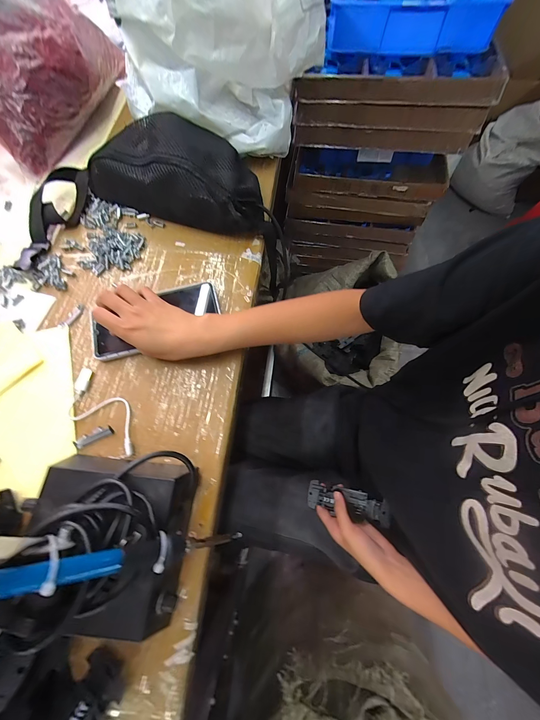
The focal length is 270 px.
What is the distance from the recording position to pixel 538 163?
1252 mm

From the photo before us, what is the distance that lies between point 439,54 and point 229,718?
68.54 inches

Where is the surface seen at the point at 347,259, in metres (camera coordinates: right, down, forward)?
(0.311, -0.398, 1.065)

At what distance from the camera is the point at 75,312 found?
0.377 metres

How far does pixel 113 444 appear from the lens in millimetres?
312

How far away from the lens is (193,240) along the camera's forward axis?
0.412 metres

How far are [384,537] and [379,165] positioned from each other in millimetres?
970

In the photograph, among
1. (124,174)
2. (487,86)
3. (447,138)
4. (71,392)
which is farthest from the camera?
(447,138)

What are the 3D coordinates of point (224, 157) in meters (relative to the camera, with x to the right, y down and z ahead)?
(-0.068, -0.298, 0.400)

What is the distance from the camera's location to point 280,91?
0.433 m

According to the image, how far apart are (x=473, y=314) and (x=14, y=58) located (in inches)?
27.12

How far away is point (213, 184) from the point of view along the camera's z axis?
14.37 inches

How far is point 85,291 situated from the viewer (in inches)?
15.30

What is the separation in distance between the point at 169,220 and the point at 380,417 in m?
0.466

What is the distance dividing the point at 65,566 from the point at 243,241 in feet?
1.326

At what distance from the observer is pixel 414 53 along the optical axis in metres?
0.623

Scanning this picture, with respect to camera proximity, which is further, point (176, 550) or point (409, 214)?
point (409, 214)

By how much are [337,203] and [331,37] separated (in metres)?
0.370

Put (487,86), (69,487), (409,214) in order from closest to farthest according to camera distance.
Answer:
(69,487), (487,86), (409,214)

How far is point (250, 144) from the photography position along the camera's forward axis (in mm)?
428

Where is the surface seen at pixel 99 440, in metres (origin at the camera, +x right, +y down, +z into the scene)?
(-0.197, 0.094, 0.313)

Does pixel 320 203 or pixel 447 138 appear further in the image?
pixel 320 203
